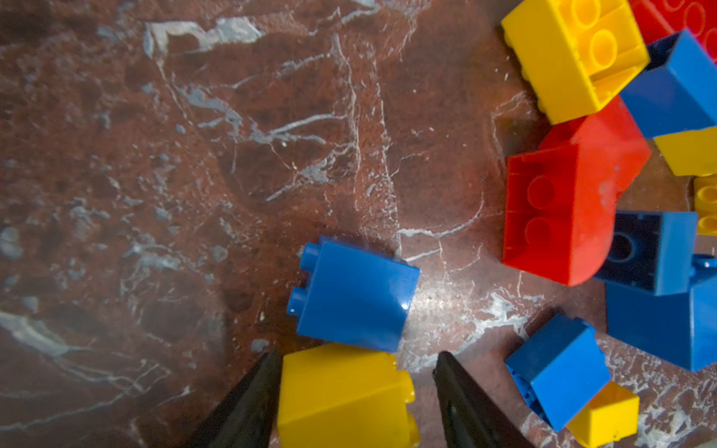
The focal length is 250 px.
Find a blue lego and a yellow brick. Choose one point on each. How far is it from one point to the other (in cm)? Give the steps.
Blue lego: at (352, 305), depth ≈ 9.0 cm
Yellow brick: at (344, 397), depth ≈ 7.8 cm
Gap in the image plane ≈ 2.3 cm
Depth gap = 9.0 - 7.8 = 1.2 cm
Total distance = √(gap in the image plane² + depth gap²) = √(2.3² + 1.2²) = 2.6 cm
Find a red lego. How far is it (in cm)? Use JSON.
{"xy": [568, 181], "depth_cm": 9.1}
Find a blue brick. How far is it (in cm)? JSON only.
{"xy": [653, 94], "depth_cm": 10.2}
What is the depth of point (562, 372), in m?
0.116
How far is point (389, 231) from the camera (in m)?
0.107
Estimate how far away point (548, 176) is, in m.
0.101
